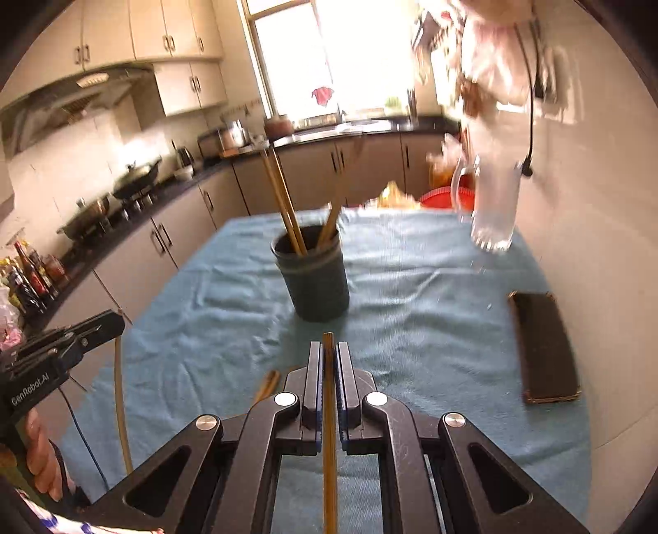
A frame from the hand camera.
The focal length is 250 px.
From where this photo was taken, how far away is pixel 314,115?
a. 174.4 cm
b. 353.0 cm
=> a.
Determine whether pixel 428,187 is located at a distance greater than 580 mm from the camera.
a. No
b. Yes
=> b.
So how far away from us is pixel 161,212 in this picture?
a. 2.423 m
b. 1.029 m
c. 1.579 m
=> b.
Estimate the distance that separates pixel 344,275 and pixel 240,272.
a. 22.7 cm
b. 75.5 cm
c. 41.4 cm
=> a.
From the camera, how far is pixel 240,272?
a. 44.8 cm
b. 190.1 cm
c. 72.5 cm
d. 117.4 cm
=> a.
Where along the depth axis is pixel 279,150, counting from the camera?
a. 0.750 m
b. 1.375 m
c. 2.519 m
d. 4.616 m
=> b.
